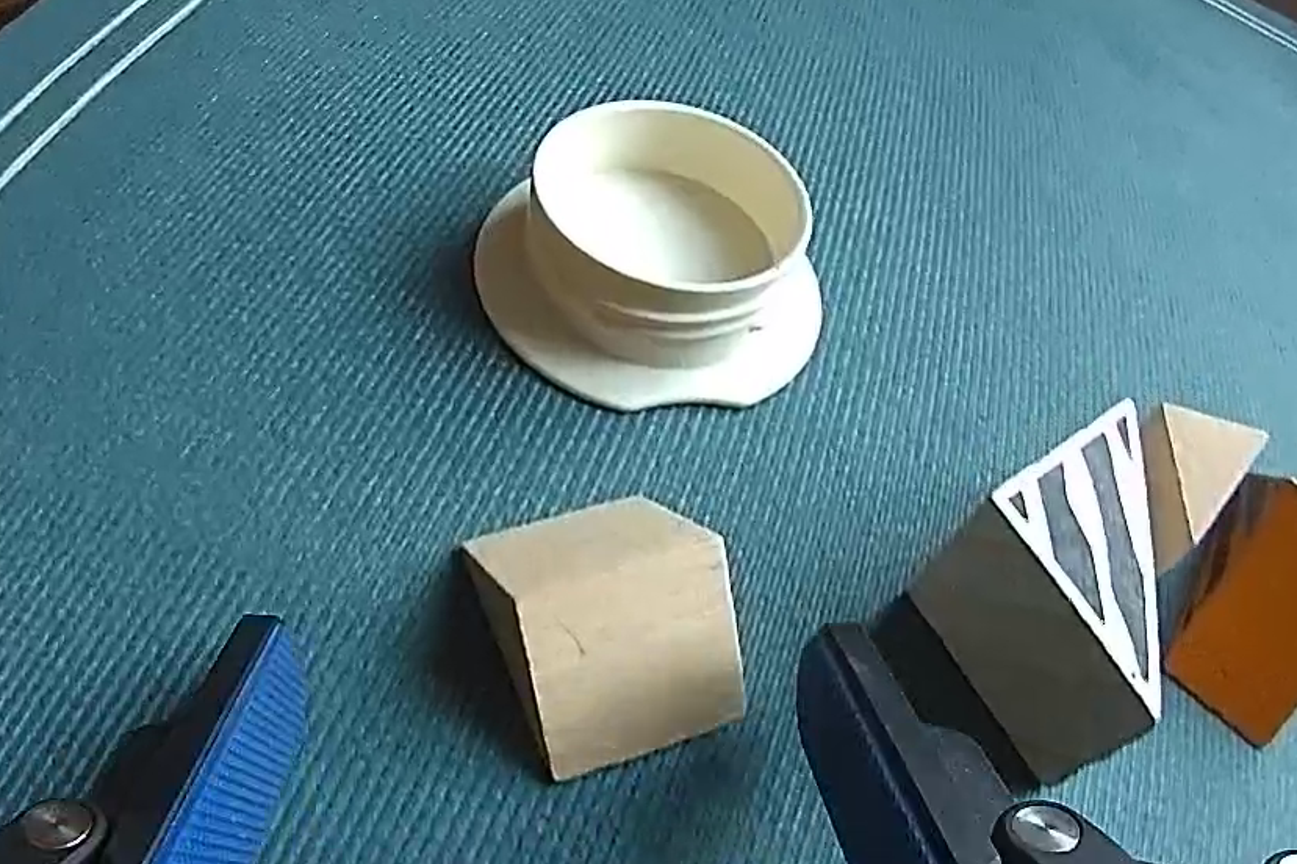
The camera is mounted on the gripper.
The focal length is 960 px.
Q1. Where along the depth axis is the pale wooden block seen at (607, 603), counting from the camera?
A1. 4.7 inches.

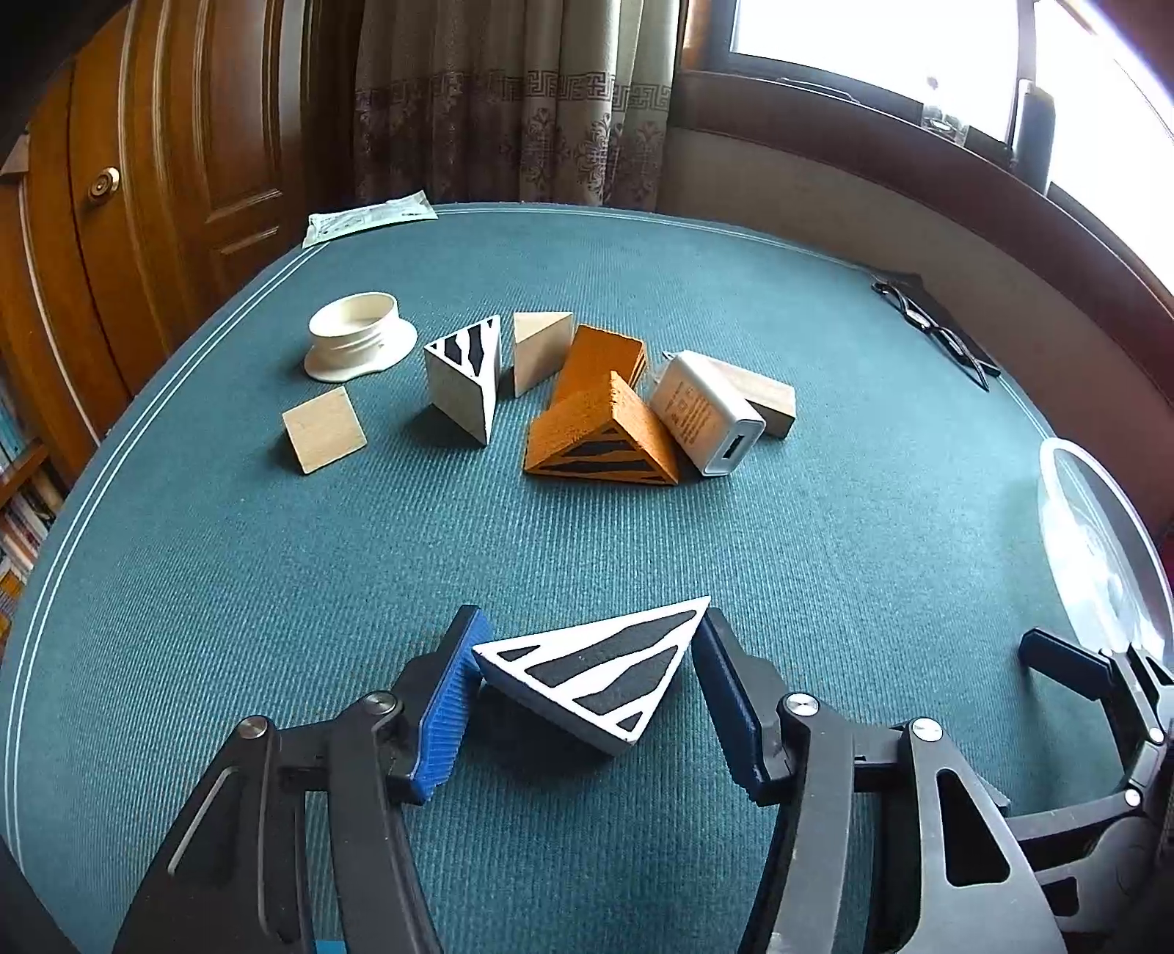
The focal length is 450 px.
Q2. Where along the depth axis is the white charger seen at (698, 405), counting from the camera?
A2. 6.5 inches.

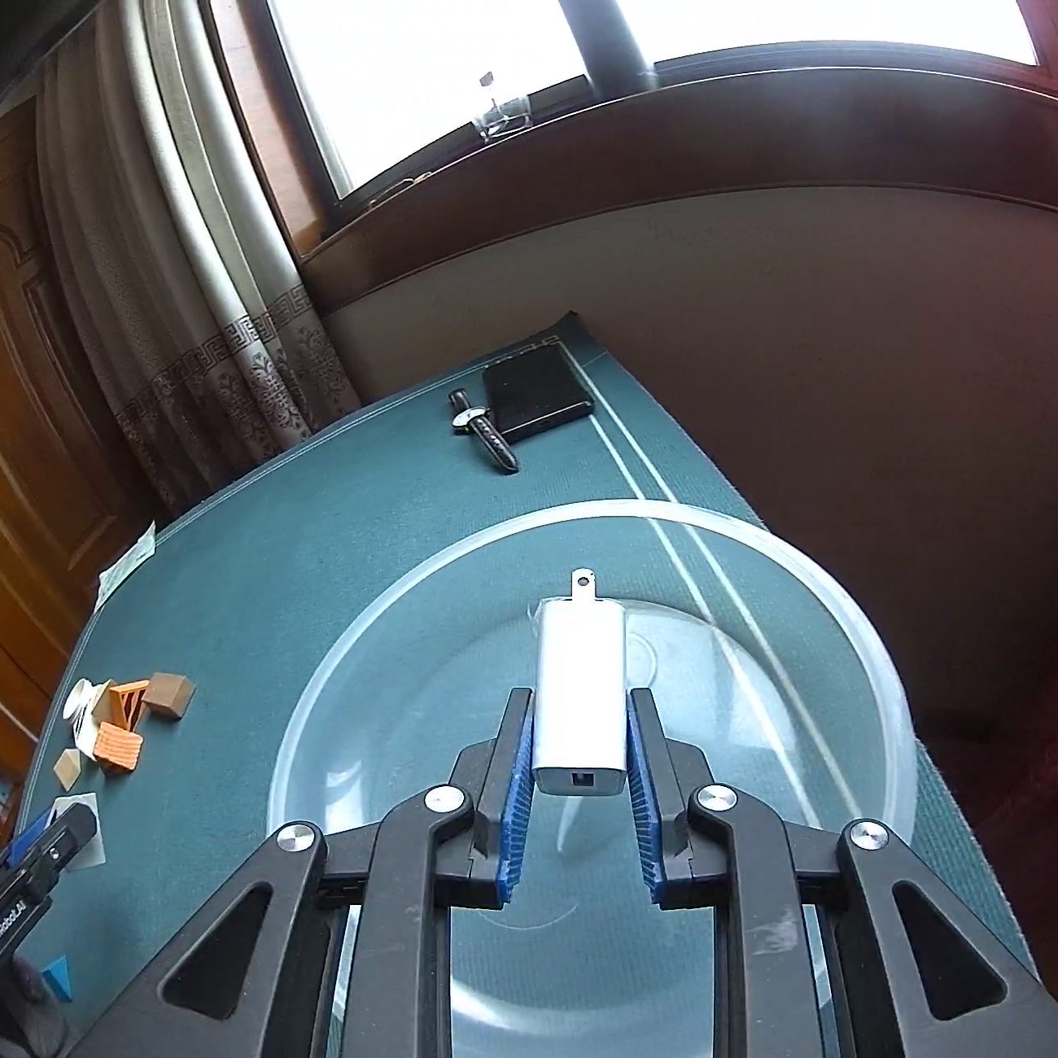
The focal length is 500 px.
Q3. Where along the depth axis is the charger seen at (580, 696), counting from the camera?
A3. 4.3 inches.

